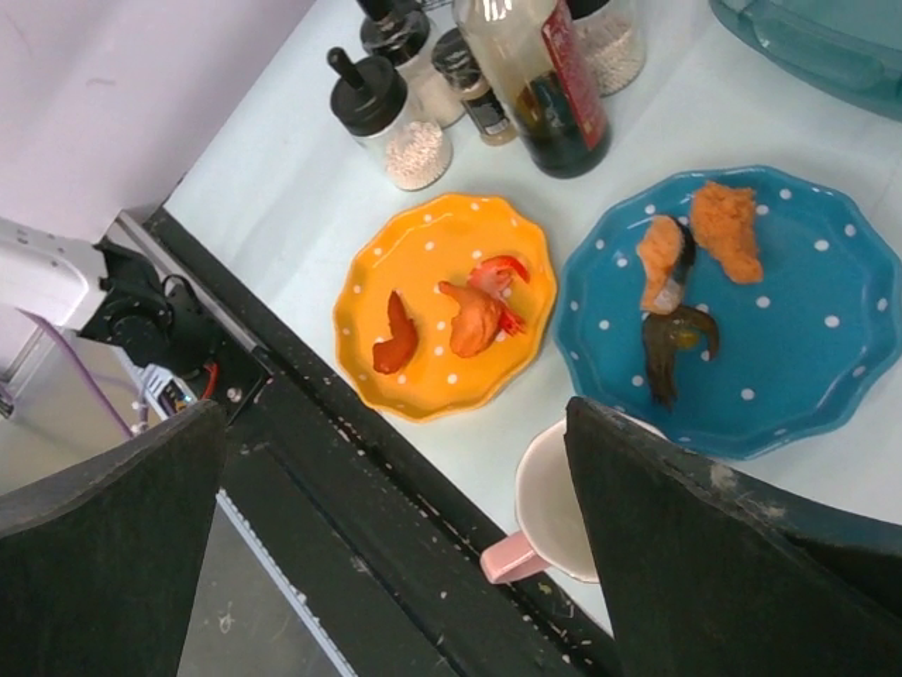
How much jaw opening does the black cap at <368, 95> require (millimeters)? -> That'd be about 64 mm.
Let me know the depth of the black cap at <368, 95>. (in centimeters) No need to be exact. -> The depth is 48 cm.
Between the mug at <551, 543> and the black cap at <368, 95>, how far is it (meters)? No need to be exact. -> I'd say 0.36 m.
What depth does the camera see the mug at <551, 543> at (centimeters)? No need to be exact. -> Estimated at 30 cm.
